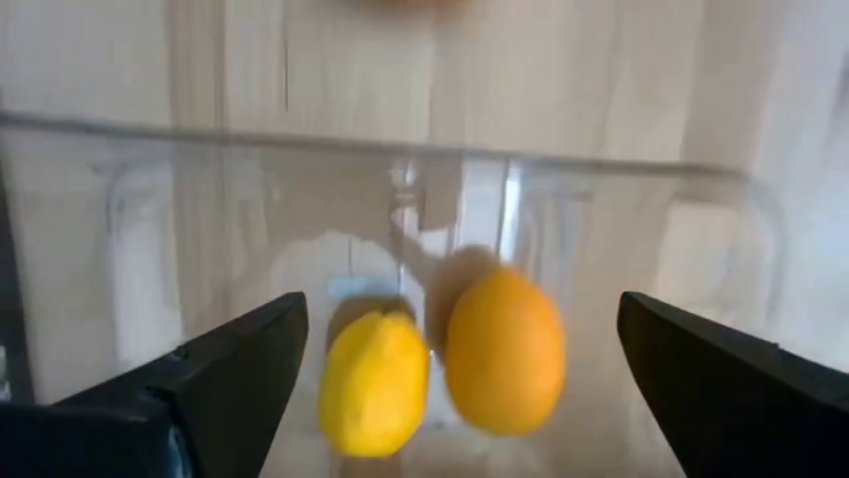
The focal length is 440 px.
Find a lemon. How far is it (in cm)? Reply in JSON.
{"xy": [376, 385], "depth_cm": 17.8}
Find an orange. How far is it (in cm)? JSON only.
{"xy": [504, 348], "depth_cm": 18.5}
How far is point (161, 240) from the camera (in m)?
0.202
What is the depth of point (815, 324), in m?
0.282
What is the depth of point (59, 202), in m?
0.192
